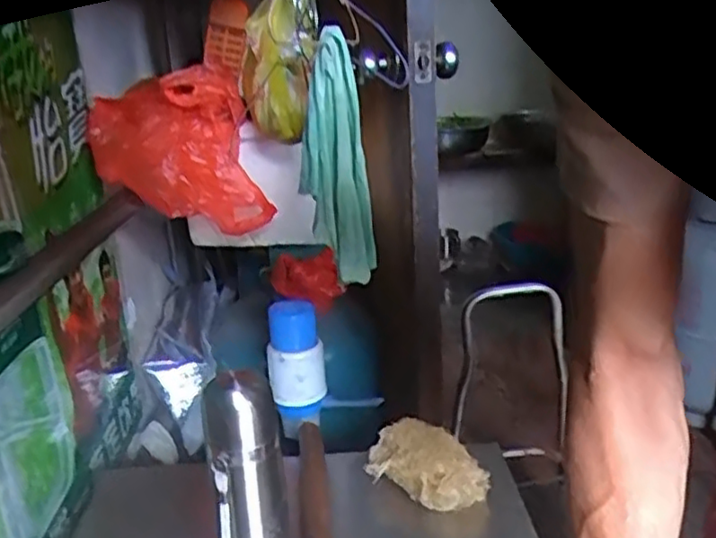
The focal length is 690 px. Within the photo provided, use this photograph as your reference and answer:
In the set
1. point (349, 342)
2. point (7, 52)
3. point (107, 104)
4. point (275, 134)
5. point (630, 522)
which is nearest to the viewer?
point (630, 522)

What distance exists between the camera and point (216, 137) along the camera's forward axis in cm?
107.7

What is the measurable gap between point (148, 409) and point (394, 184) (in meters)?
0.62

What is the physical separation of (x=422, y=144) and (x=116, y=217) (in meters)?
0.49

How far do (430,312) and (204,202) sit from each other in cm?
41.8

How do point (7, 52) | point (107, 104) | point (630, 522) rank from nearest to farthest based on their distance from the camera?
point (630, 522), point (7, 52), point (107, 104)

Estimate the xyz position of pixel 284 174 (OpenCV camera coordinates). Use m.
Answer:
(-0.118, -0.151, 1.101)

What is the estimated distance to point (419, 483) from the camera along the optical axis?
2.553 feet

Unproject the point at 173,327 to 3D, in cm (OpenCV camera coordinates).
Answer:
(-37.2, 11.7, 138.4)

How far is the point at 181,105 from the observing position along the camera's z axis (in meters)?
1.07

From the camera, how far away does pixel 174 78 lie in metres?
1.05

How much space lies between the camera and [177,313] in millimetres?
1420

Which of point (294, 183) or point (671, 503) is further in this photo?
point (294, 183)

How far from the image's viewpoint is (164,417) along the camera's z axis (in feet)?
4.05

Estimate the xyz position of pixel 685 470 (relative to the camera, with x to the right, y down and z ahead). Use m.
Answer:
(0.186, 0.114, 0.389)

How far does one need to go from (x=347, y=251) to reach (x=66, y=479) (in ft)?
1.54

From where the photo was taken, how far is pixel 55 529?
85.2cm

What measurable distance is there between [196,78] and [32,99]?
25.9 cm

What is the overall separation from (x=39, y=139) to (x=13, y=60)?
101mm

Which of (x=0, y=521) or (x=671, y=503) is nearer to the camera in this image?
(x=671, y=503)

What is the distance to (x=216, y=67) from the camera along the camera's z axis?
3.611 ft

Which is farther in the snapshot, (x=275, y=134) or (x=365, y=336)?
(x=365, y=336)

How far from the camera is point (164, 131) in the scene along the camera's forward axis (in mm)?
1042
